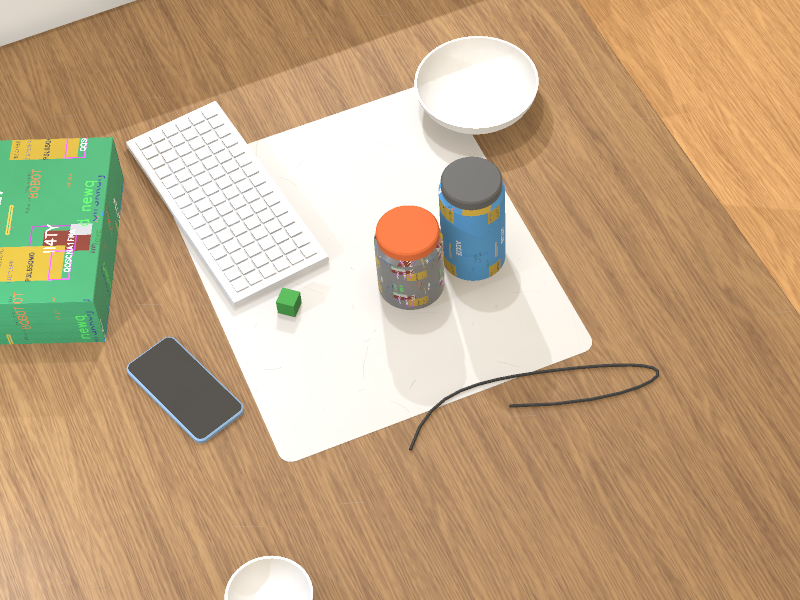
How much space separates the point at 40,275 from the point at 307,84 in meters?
0.476

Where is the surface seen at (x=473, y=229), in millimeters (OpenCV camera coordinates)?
(85, -82, 2197)

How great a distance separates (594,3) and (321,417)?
1597 millimetres

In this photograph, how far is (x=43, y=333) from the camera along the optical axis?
7.365 ft

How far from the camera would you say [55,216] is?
2268mm

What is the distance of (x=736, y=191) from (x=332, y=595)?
1.474m

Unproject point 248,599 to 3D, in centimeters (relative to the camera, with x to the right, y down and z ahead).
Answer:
(-16.4, 32.3, 204.5)

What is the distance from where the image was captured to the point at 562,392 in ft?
7.172

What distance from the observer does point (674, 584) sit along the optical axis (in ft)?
6.679

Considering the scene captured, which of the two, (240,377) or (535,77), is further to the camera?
(535,77)

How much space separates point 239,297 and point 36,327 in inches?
9.52

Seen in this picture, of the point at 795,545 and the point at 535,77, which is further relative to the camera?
the point at 535,77

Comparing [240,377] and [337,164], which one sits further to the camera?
[337,164]

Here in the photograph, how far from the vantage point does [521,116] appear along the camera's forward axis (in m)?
2.389

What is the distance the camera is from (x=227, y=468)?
214.8 cm

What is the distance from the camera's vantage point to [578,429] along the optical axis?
2.156 m

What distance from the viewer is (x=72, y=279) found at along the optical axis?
7.255ft

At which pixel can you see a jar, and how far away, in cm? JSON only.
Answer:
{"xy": [472, 218], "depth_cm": 218.0}
